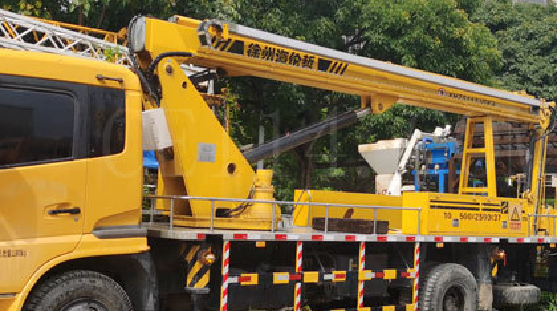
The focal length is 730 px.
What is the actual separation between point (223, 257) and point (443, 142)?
6053 millimetres

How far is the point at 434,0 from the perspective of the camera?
16.2 m

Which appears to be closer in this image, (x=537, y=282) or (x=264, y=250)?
(x=264, y=250)

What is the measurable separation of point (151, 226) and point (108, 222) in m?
0.63

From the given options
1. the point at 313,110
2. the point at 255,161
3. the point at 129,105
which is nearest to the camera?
the point at 129,105

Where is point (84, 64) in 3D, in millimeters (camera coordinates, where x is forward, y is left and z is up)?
(6784, 1779, 836)

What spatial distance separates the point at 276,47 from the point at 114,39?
15.9 ft

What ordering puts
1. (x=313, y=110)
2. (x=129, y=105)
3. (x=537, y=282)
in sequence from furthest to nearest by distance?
(x=313, y=110), (x=537, y=282), (x=129, y=105)

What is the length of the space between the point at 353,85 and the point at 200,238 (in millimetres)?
3131

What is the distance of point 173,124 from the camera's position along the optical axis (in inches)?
289

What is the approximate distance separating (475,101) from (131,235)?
570 centimetres

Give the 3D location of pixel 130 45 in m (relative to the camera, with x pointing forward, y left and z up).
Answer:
(7.48, 1.50, 1.12)

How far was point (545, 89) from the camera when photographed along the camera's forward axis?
2620 centimetres

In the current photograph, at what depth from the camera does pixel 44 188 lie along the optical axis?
20.9ft

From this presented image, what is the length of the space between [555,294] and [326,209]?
16.8ft

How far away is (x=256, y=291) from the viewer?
759 centimetres

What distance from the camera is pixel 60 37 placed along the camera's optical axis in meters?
11.2

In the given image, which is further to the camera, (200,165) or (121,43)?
(121,43)

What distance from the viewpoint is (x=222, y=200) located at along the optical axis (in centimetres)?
736

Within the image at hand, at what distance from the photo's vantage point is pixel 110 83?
22.6 feet

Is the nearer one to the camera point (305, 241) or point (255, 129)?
point (305, 241)

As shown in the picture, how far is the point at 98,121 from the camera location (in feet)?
22.2

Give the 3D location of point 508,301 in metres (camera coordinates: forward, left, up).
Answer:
(10.20, -3.29, -2.08)
